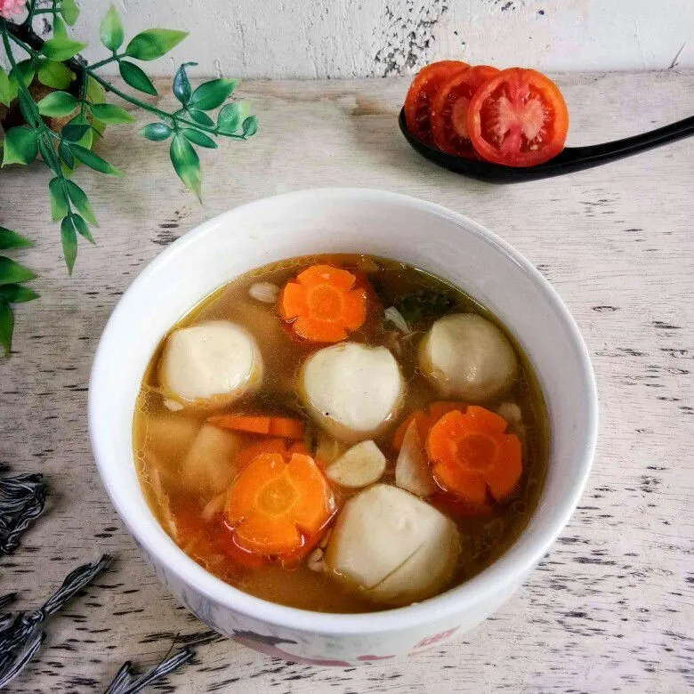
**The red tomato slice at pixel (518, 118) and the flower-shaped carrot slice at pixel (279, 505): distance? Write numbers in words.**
eight inches

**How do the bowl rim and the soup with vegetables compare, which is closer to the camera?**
the bowl rim

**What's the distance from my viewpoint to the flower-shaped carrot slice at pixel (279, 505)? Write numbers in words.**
thirteen inches

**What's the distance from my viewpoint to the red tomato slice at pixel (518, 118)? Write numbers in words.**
seventeen inches

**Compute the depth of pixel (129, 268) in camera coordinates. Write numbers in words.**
seventeen inches

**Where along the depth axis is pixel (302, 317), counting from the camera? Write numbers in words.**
fifteen inches

